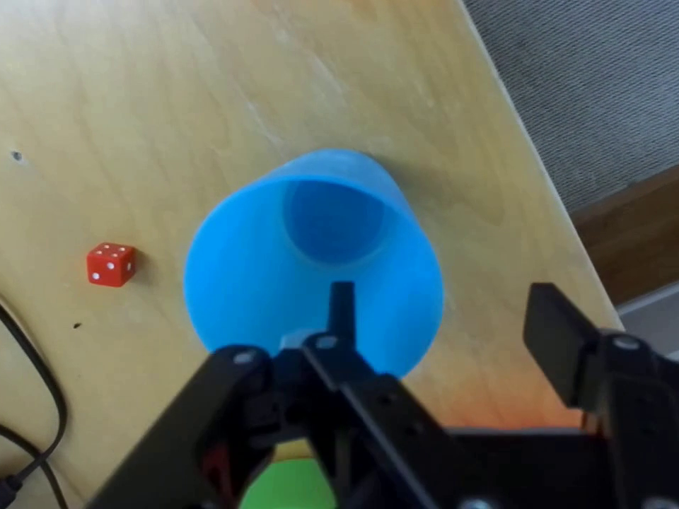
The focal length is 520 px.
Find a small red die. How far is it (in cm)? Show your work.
Pixel: (112, 256)
Edges: (111, 242), (111, 285)
Apparent span = 285 - 242 = 43 px
Actual span ≈ 2.0 cm
Depth = focal length × actual span / apparent span = 520 × 2.0 / 43 = 24.2 cm
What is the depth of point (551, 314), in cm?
14.7
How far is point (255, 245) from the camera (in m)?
0.205
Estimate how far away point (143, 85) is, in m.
0.214
